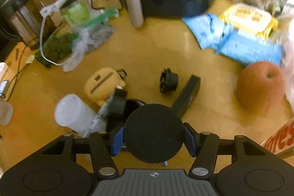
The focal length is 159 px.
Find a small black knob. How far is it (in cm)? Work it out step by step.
Pixel: (169, 81)
Opposite edges: (168, 93), (169, 68)
Apparent size = √((169 - 168)² + (93 - 68)²) = 25 px
Real size ≈ 4.0 cm
Depth = focal length × real size / apparent size = 159 × 4.0 / 25 = 25.4 cm
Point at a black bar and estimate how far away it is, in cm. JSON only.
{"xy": [188, 96], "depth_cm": 21.7}
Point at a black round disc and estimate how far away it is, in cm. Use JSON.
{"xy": [154, 132], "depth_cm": 11.6}
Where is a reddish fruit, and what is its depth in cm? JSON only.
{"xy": [261, 86], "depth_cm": 17.2}
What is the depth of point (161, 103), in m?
0.256
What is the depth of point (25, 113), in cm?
31.6
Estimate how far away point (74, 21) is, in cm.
42.0
